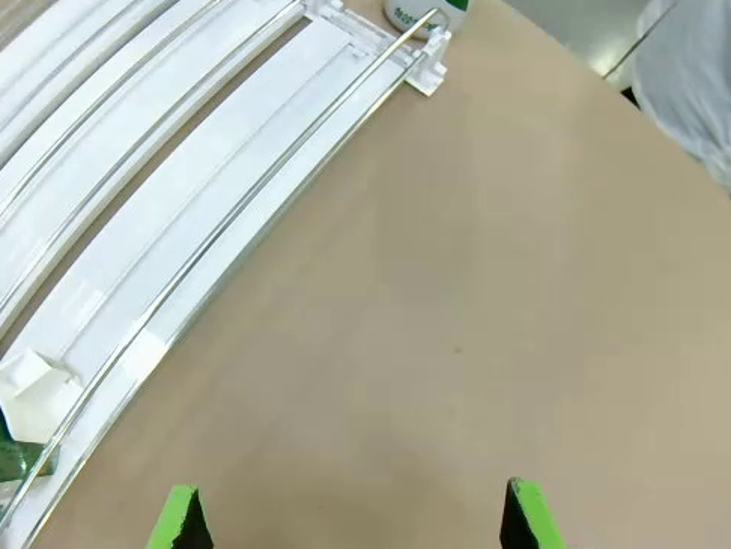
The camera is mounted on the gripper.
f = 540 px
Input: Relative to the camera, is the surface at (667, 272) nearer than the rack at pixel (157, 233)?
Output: Nope.
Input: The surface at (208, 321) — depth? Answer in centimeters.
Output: About 25.0 centimeters.
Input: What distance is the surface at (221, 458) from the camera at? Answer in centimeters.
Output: About 23.4 centimeters.
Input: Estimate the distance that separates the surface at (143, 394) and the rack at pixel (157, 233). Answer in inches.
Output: About 3.0 inches.
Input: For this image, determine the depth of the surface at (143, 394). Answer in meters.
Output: About 0.236 meters.
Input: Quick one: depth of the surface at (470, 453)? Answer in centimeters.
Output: About 25.3 centimeters.
